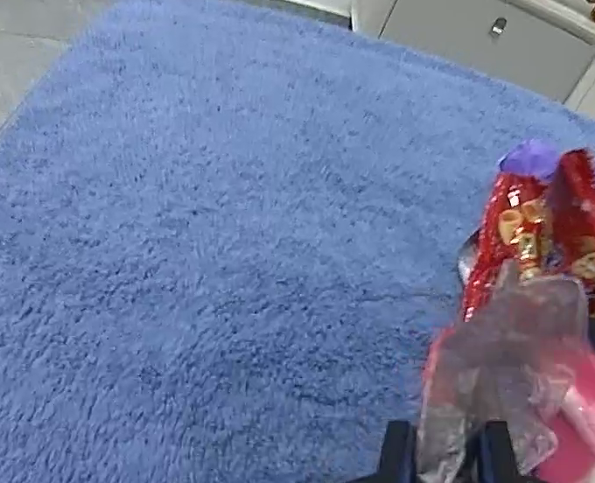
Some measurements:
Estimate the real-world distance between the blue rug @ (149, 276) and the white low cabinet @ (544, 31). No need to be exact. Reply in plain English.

Estimated: 139 centimeters.

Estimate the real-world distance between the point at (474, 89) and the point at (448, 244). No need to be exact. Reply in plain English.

Estimated: 19 centimeters.

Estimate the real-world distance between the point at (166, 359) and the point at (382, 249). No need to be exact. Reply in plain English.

Estimated: 10 centimeters.

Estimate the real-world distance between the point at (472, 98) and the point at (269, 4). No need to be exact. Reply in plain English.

Estimated: 134 centimeters.

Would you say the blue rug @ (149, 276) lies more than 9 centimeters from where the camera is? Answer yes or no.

yes

